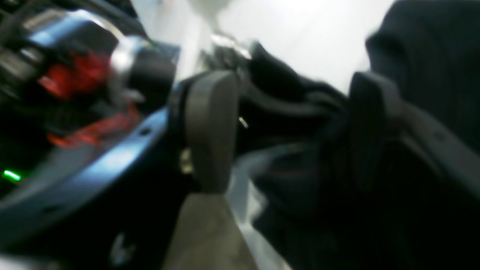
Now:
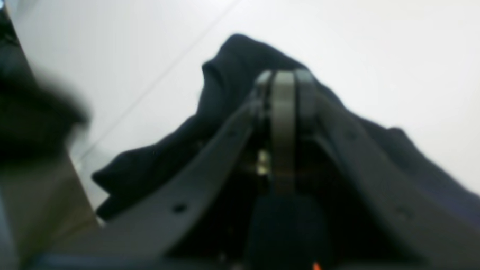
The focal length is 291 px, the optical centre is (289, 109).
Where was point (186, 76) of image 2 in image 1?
[306, 64]
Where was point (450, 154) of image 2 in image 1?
out of view
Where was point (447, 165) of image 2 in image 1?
out of view
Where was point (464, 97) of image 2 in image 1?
out of view
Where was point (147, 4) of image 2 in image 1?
[263, 4]
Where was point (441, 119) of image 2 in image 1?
out of view
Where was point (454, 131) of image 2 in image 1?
out of view
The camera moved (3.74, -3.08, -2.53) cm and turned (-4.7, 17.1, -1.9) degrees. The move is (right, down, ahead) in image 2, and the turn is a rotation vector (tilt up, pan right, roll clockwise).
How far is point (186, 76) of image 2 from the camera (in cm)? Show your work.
Same point in image 1: (306, 64)
Lens distortion: small
With the camera's turn undone = (306, 64) rotated by (4.7, -17.1, 1.9) degrees = (219, 37)
Parallax in y = 37 - 76 = -39 px
Pixels from centre = 37 - 109 = -72 px
Depth = (focal length * move down - pixels from centre * move ahead) / parallax = (291 * (-3.08) - (-72) * (-2.53)) / (-39) = (-896.28 - 182.16) / (-39) = -1078.44 / (-39) = 27.7 cm
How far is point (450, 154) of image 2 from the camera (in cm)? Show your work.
Same point in image 1: out of view, so can't triangulate
Estimated depth ~ 18.7 cm
